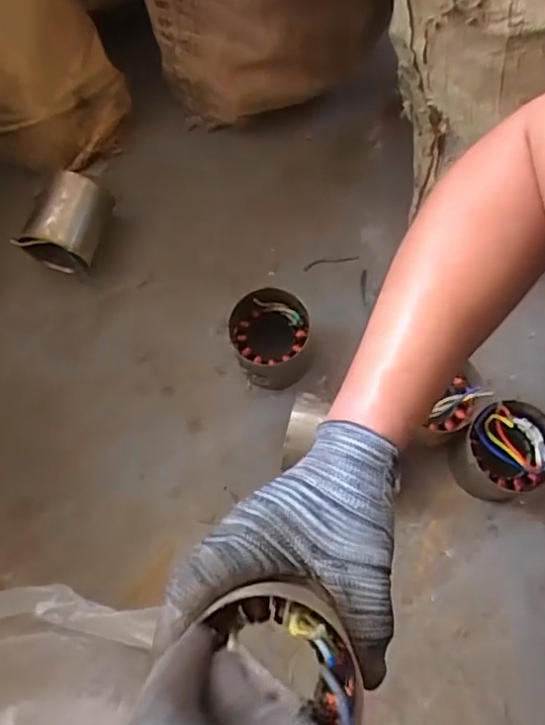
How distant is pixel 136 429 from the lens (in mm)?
742

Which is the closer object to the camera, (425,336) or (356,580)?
(356,580)

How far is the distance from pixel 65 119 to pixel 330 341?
1.559 ft

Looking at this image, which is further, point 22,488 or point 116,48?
point 116,48

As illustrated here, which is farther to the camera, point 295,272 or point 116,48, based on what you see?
point 116,48

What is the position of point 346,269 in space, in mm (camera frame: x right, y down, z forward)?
(99, -125, 799)

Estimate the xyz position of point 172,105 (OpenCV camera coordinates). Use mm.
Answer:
(-153, -397, 912)

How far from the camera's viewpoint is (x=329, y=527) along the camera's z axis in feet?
1.121

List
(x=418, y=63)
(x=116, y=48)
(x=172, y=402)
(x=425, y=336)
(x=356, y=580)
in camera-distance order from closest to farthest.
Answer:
(x=356, y=580)
(x=425, y=336)
(x=418, y=63)
(x=172, y=402)
(x=116, y=48)

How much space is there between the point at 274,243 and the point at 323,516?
52.4 cm

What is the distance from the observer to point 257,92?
2.679 ft

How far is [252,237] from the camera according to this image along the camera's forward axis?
2.637 ft

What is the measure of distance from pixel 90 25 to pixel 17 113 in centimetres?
17.3

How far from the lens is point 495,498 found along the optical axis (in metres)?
0.681

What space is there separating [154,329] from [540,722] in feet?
2.023

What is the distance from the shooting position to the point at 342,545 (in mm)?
338

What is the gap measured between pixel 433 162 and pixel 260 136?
10.60 inches

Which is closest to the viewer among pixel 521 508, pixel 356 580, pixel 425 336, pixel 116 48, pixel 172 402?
pixel 356 580

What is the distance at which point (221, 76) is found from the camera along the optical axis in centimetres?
79.7

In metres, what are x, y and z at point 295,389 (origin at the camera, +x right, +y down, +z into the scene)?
(0.028, 0.033, 0.751)

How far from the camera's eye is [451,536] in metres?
0.679

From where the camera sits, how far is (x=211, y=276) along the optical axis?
2.651 feet

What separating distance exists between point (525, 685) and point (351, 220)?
57.7 centimetres
